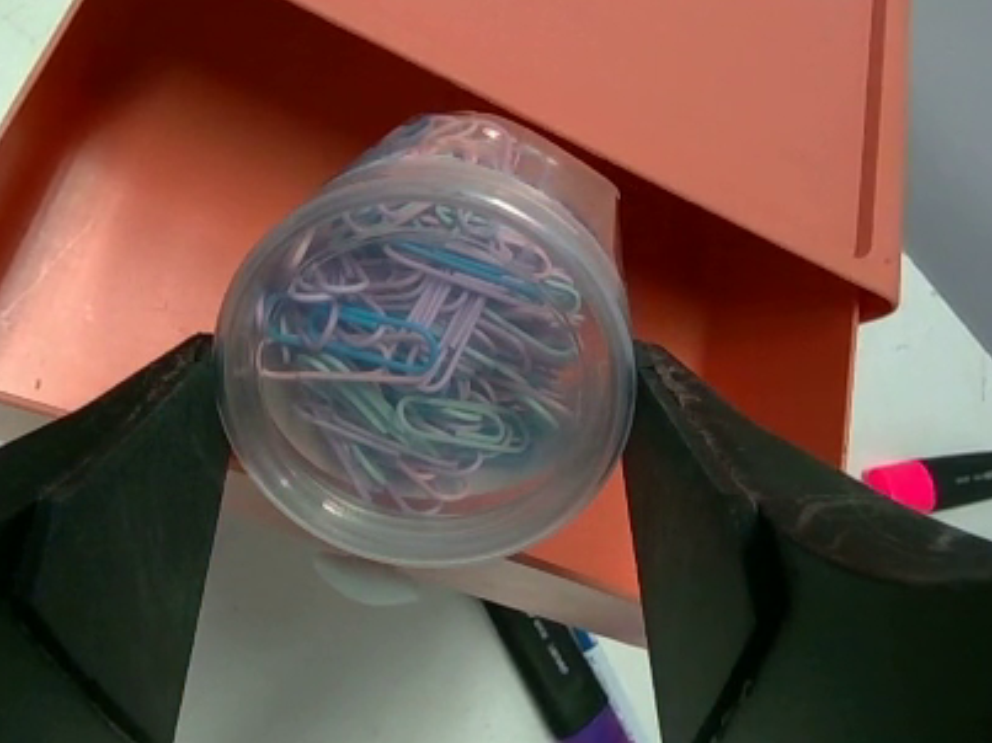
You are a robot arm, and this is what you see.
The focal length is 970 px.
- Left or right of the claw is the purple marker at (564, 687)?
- Confirmed: right.
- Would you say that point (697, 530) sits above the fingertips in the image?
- No.
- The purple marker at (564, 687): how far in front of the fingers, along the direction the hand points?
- Roughly 2.5 cm.
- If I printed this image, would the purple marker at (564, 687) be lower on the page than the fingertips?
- Yes.
